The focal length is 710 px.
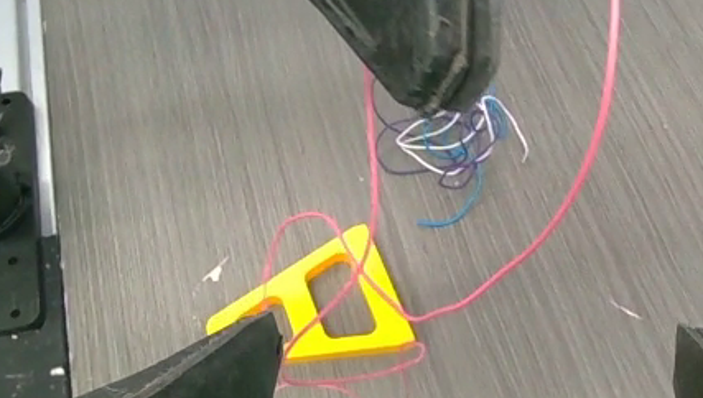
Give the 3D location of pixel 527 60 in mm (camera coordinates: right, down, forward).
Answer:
(153, -121, 613)

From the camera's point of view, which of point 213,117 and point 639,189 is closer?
point 639,189

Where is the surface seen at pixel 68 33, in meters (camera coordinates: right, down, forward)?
(-0.228, -0.135, 0.653)

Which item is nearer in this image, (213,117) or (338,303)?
(338,303)

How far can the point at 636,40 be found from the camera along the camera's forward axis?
618 mm

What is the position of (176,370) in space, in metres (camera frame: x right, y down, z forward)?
(-0.026, 0.027, 0.114)

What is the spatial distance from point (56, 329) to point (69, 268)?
46 mm

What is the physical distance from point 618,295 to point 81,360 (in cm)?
37.0

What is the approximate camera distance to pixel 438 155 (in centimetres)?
56.6

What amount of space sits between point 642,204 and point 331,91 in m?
0.27

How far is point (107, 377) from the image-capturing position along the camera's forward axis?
49.2 cm

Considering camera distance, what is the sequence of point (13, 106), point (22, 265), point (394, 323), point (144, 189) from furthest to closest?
point (13, 106)
point (144, 189)
point (22, 265)
point (394, 323)

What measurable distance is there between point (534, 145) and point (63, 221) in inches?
14.01

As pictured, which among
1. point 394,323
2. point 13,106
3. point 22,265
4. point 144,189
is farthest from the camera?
point 13,106

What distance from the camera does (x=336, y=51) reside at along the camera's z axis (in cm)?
62.7

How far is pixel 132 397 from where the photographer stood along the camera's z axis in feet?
0.34

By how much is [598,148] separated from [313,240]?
23.9 centimetres

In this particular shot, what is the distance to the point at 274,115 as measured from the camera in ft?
1.96

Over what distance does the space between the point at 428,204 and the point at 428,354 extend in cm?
11.9

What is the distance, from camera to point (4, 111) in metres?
0.60

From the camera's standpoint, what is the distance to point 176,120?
0.60m

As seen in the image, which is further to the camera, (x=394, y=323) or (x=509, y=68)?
(x=509, y=68)

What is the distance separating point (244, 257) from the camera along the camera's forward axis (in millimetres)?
531
